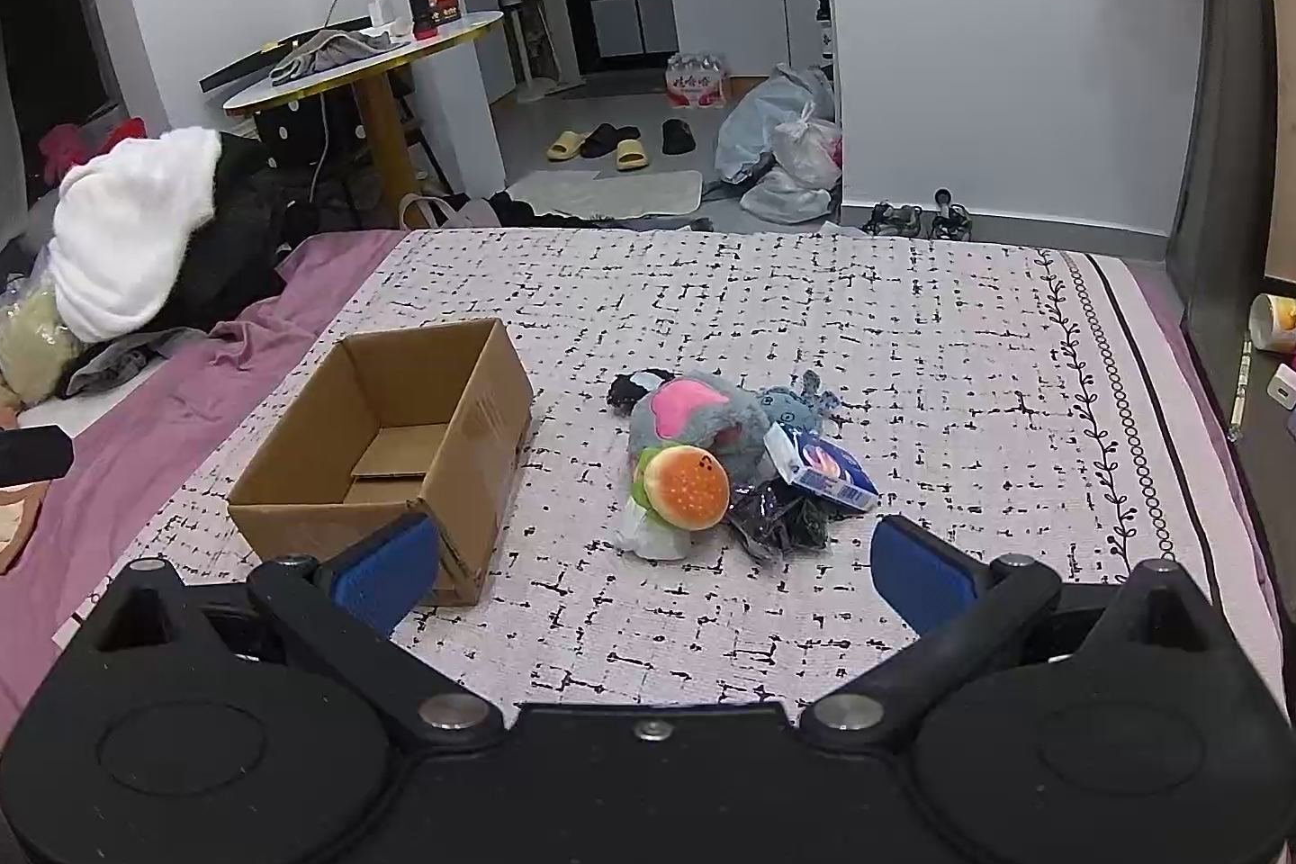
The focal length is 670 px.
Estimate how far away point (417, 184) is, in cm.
128.3
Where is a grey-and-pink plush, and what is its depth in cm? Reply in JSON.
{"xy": [697, 415], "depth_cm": 42.7}
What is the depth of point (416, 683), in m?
0.06
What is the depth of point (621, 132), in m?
2.38
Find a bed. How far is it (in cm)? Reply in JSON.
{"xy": [949, 374], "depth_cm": 52.5}
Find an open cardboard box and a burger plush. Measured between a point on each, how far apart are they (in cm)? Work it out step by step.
Open cardboard box: pixel (391, 462), depth ≈ 52.4 cm
Burger plush: pixel (686, 489), depth ≈ 38.8 cm
Difference across the image ≈ 23.6 cm
Depth difference = 52.4 - 38.8 = 13.6 cm
Straight-line distance = √(difference across the image² + depth difference²) = √(23.6² + 13.6²) = 27.2 cm
